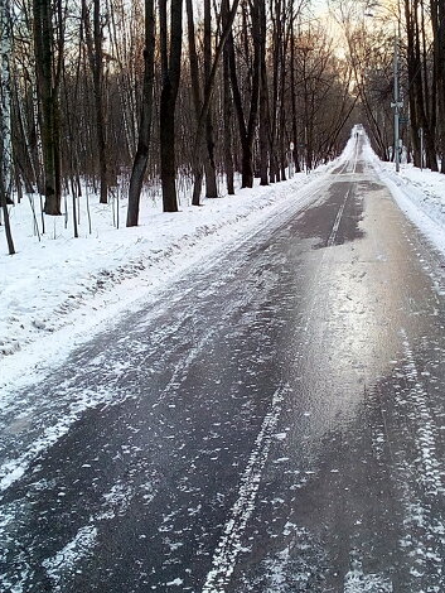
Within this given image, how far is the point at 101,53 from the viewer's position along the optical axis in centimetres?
2311

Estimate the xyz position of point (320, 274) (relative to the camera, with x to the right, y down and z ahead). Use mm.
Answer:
(1353, -302, 8761)

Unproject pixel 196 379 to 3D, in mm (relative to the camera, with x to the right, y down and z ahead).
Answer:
(-197, 629, 4918)

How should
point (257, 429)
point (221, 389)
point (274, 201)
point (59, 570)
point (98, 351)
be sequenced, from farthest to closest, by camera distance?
point (274, 201) > point (98, 351) > point (221, 389) > point (257, 429) > point (59, 570)

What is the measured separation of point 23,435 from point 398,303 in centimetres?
424

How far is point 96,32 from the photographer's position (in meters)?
21.3

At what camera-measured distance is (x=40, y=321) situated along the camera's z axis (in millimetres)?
6721

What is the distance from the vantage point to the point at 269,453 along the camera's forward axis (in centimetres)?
364

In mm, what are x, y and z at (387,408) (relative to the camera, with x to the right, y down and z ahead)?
(1082, 730, 4150)

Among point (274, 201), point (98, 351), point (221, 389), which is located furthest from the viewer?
point (274, 201)

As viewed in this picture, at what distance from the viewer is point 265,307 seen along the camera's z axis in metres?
7.12

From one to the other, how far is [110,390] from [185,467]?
4.68 ft

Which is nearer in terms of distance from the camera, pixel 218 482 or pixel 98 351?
pixel 218 482

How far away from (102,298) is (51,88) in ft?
30.5

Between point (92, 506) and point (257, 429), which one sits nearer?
point (92, 506)

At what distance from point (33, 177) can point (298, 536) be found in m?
30.3

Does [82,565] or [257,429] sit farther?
[257,429]

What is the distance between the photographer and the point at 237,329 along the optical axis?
6.25 metres

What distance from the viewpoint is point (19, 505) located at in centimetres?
330

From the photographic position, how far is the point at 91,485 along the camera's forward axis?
344 cm

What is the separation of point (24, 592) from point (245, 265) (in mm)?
7555

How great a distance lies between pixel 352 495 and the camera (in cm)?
314

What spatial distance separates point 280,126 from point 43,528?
1352 inches
